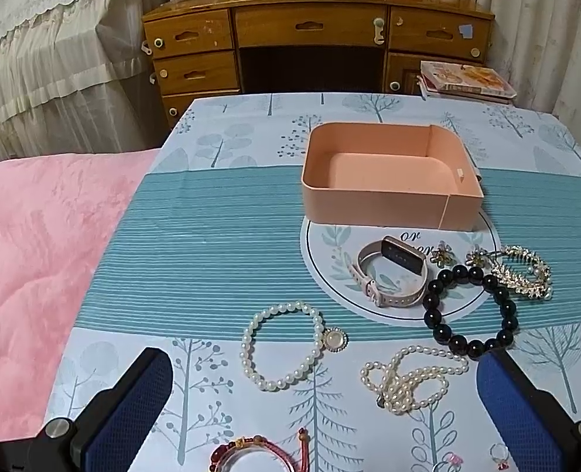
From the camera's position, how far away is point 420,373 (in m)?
0.25

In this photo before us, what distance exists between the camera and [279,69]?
1.37m

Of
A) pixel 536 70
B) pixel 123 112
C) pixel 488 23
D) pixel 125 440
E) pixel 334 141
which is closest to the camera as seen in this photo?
pixel 125 440

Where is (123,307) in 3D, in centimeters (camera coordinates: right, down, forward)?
(-16.3, 6.8, 31.8)

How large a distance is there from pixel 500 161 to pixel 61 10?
60.42 inches

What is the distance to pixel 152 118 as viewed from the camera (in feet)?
4.52

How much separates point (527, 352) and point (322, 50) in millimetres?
1328

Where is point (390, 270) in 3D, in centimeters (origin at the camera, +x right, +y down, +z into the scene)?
(9.2, 3.1, 32.0)

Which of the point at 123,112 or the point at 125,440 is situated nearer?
the point at 125,440

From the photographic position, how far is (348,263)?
33.1cm

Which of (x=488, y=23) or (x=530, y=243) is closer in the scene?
(x=530, y=243)

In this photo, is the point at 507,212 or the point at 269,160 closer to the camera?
the point at 507,212

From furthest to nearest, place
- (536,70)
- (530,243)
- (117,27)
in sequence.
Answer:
(117,27)
(536,70)
(530,243)

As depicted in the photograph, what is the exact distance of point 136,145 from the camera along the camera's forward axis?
1351 mm

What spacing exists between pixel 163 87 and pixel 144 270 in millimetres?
1141

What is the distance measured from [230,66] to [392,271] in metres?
1.10

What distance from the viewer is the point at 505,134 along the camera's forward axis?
46.7 centimetres

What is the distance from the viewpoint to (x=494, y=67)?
3.135 ft

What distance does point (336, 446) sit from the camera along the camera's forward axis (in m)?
0.22

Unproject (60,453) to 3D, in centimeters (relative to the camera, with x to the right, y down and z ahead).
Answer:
(-5.2, 4.7, 5.6)

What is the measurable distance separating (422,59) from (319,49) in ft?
1.40

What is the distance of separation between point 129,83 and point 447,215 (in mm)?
1308

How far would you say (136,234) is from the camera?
0.38m
